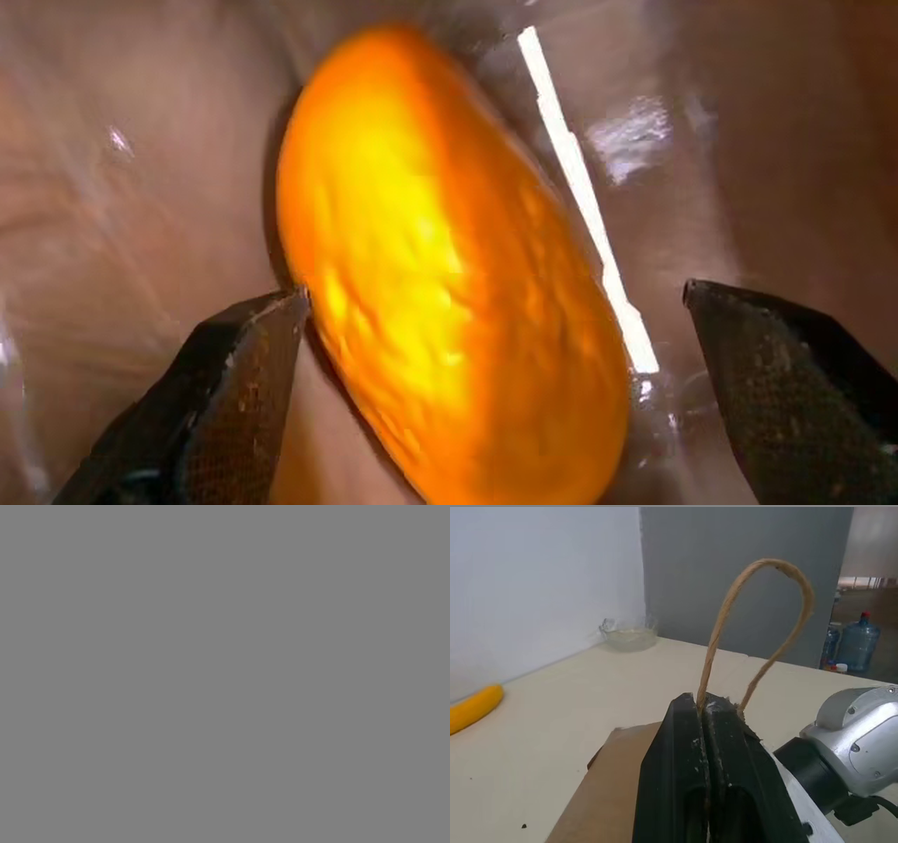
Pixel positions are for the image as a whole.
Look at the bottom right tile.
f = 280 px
Question: quick q: the point at 599,632 farther from cam than the point at 729,762? Return a boolean.
Answer: true

Question: Which is further into the scene, the point at 860,745 or the point at 705,756?
Answer: point at 860,745

Question: For this image, is the camera closer to the point at 771,765 or not, when compared with the point at 805,743? Return a boolean.
Answer: true

Question: How far does the camera sit from the point at 806,783? Use mm. Number only.
Answer: 173

Question: What's the straight distance from the point at 729,762 over to the point at 599,632? Use mm. Number only.
Answer: 787

Question: Kindly provide the distance between the point at 860,745 and the point at 806,783. Use mm. Number only.
Answer: 41

Question: need distance the point at 771,765 to the point at 705,756
Use mm. Number only.
Answer: 15

